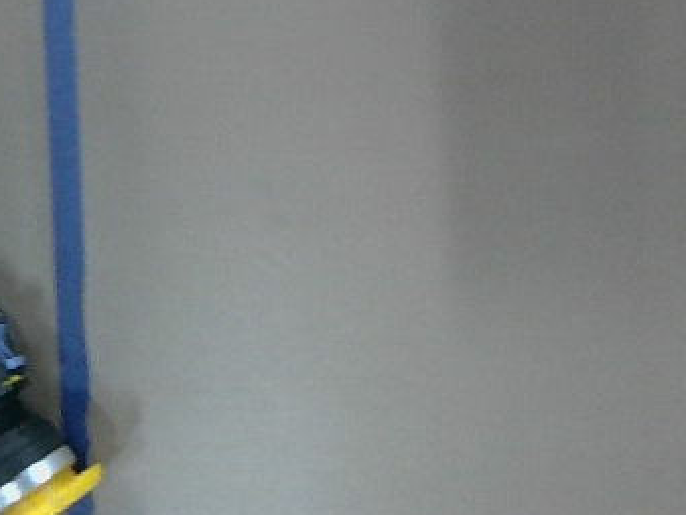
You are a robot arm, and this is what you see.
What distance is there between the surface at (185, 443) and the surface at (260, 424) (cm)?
roughly 2.5 centimetres

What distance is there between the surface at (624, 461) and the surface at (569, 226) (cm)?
roughly 7.4 centimetres

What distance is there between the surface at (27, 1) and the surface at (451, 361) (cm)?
roughly 16.9 centimetres

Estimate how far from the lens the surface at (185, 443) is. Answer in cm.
roughly 29.4 centimetres

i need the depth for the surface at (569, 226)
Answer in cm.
roughly 28.4 centimetres

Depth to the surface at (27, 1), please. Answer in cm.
roughly 28.2 centimetres

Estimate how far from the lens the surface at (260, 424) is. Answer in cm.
roughly 29.3 centimetres

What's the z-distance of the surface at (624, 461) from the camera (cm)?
roughly 29.1 centimetres

